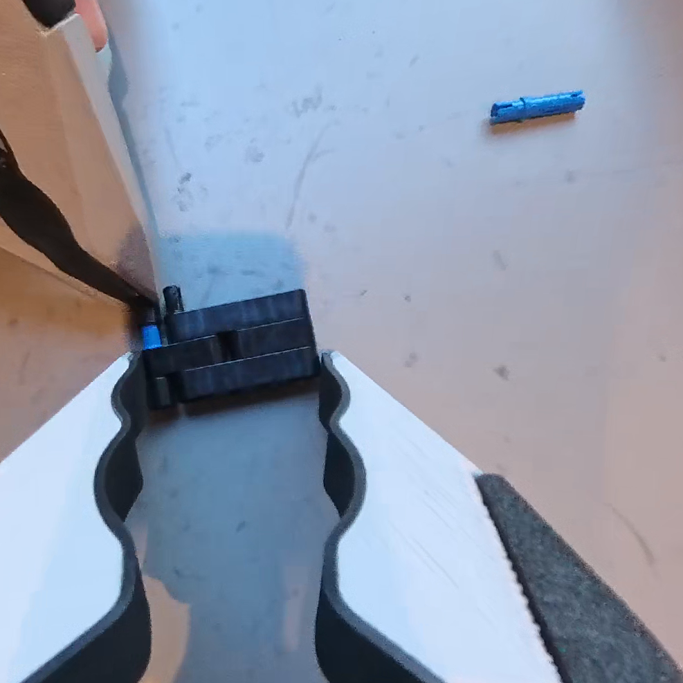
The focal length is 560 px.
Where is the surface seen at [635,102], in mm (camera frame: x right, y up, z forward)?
(76, 63, 185)

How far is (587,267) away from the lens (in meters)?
0.173

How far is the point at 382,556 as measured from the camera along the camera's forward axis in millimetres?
78

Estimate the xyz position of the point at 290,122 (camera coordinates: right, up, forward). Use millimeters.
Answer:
(-18, 60, 170)

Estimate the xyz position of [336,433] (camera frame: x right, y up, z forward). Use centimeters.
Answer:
(-0.3, -1.8, 10.5)

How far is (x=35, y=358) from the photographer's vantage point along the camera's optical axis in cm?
14.5

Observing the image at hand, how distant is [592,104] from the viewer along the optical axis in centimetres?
18.3

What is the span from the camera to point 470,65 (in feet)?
0.594

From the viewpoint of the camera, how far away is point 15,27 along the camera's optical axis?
9.9 centimetres

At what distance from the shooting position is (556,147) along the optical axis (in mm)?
179

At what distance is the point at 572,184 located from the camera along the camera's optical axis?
17.8cm

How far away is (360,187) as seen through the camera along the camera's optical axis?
16.9 centimetres
